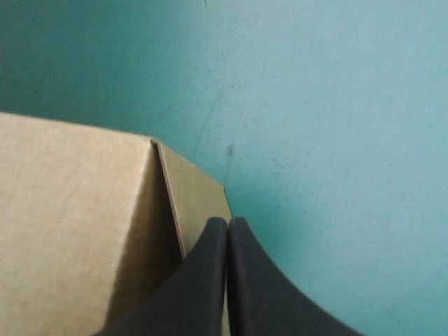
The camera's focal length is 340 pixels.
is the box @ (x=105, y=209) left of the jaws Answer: Yes.
